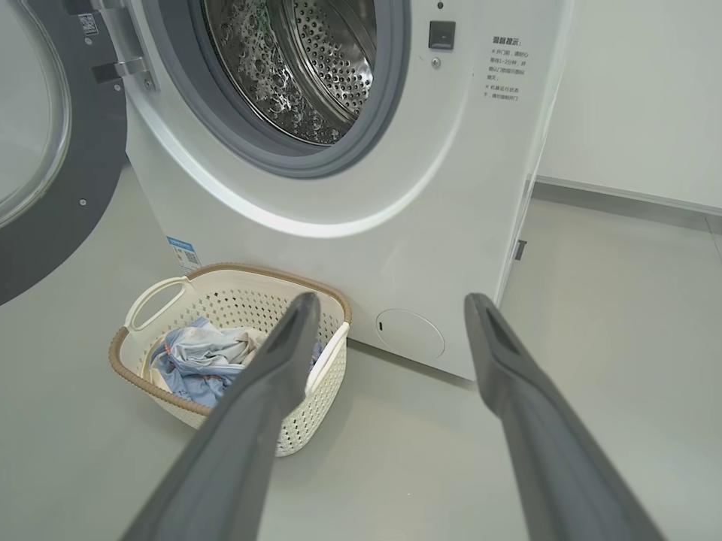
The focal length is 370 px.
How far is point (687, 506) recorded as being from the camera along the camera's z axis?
1.305 ft

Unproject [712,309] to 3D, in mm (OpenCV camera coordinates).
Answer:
(678, 74, 656)

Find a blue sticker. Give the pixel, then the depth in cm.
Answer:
(182, 255), 67.9 cm

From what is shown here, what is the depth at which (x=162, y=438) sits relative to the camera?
52.0 cm

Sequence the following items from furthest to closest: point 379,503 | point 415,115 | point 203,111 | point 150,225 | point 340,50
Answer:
1. point 150,225
2. point 340,50
3. point 203,111
4. point 379,503
5. point 415,115

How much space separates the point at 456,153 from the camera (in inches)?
14.03

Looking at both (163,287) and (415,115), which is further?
(163,287)

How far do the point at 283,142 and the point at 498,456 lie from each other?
50.8 centimetres

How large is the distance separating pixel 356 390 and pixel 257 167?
0.354 meters

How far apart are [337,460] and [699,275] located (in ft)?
2.750

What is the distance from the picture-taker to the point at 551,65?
289 millimetres

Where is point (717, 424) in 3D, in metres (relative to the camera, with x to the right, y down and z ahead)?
(0.517, 0.223, 0.476)

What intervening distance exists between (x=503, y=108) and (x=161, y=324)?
52.2 centimetres

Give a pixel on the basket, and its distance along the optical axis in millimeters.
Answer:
[250, 307], 616 millimeters

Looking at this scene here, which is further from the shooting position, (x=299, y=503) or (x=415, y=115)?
(x=299, y=503)

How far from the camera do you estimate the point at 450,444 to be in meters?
0.486

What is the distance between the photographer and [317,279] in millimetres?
546

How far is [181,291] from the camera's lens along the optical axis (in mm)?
571

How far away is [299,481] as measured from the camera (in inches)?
18.06
